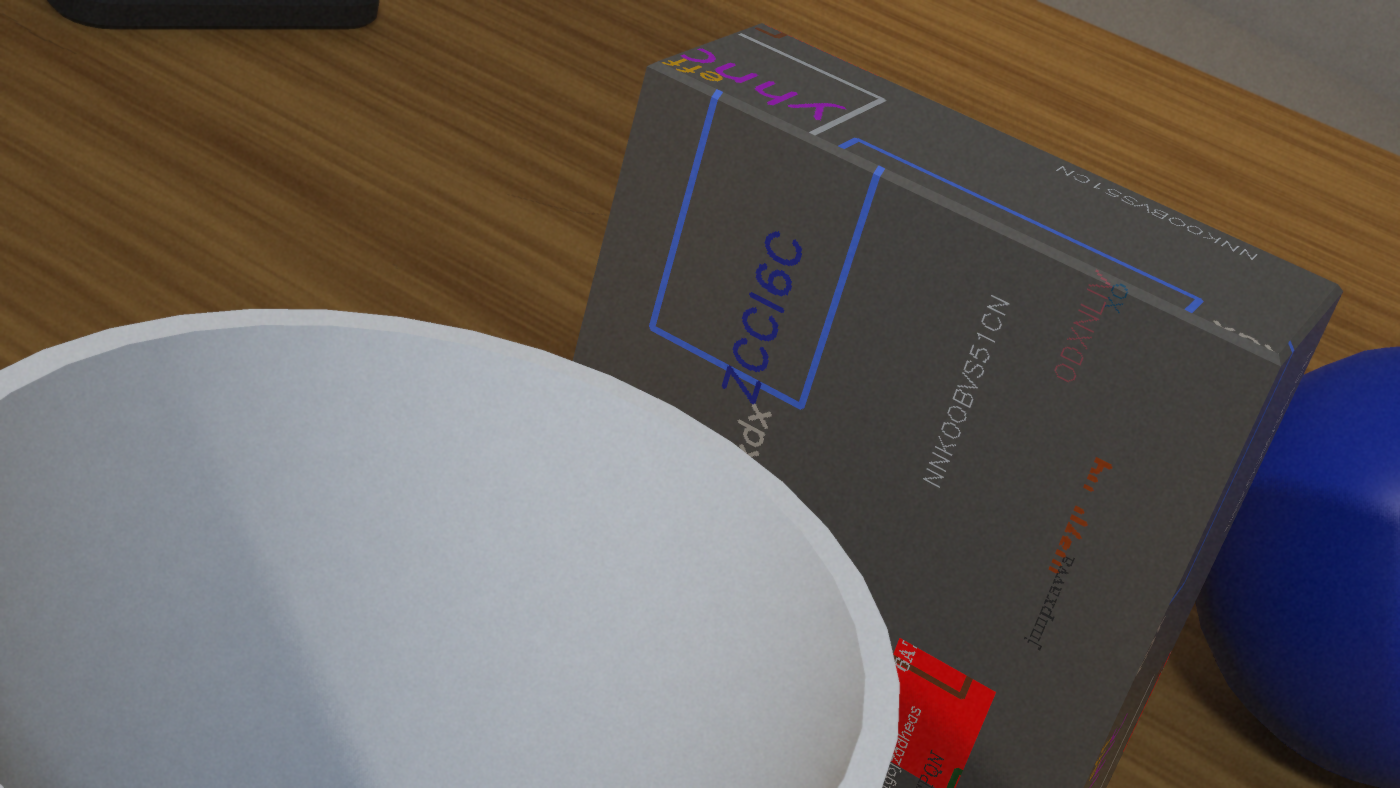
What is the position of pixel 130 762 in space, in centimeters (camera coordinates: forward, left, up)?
(19.6, 5.8, -3.7)

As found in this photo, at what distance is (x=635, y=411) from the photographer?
19.1 cm

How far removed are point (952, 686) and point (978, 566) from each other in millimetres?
17

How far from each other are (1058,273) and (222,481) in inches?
3.52

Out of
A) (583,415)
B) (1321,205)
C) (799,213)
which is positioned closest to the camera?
(583,415)

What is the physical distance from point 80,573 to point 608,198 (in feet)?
0.77

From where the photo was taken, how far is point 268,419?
190 millimetres

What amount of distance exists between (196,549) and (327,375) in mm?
22

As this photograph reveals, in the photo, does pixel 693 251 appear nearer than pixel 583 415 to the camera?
No

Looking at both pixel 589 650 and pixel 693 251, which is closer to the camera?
pixel 589 650

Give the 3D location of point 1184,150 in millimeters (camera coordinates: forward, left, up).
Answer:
(523, -131, 66)

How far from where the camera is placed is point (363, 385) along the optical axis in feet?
0.63

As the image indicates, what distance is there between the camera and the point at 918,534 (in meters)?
0.23

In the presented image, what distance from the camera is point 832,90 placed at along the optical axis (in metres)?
0.23

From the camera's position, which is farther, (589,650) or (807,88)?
(807,88)

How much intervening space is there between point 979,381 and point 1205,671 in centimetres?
11.8

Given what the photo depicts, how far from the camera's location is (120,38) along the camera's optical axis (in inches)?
16.30

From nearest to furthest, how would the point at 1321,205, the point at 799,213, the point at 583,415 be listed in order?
the point at 583,415
the point at 799,213
the point at 1321,205

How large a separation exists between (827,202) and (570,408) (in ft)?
0.14

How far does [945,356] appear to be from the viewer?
0.22 metres

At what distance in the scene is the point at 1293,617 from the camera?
0.883ft

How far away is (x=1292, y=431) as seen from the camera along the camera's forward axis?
0.28 metres

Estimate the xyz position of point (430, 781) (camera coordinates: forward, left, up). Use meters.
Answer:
(0.209, 0.029, -0.042)
